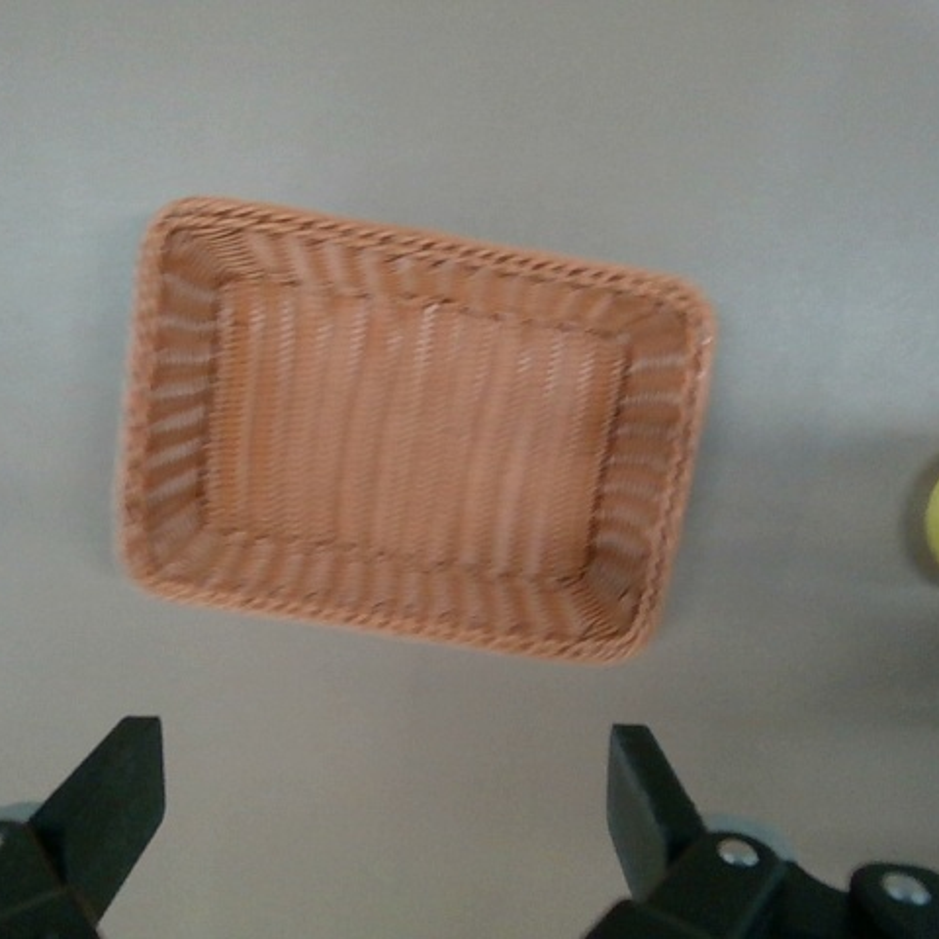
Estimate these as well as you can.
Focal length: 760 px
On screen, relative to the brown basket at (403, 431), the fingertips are lower.
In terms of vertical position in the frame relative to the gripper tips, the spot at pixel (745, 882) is further down.
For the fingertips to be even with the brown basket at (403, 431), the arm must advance 36.3 centimetres.
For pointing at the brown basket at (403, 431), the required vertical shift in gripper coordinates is up.
